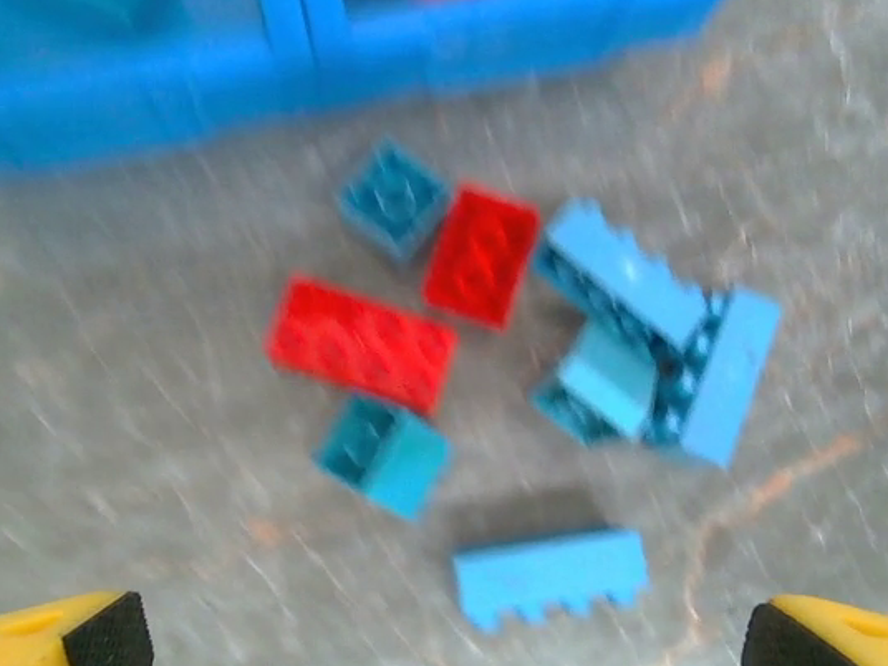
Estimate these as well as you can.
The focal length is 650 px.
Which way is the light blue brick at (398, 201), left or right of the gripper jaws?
left
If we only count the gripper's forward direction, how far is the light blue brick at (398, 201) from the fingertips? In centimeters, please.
~17.9 centimetres
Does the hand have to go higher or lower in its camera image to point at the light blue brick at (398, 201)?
up
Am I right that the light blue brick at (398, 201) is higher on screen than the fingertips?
yes
